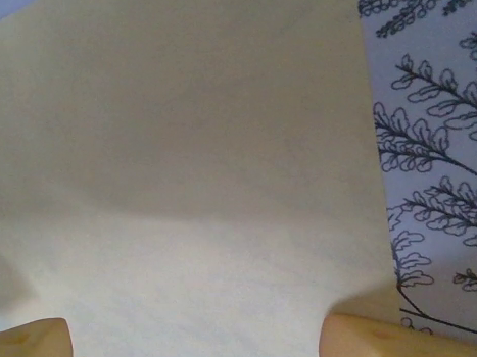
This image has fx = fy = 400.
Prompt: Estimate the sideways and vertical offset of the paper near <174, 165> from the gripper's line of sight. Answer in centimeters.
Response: Approximately 0.6 cm left and 3.4 cm up.

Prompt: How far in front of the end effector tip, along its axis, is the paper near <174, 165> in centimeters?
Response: About 2.3 cm along the axis.

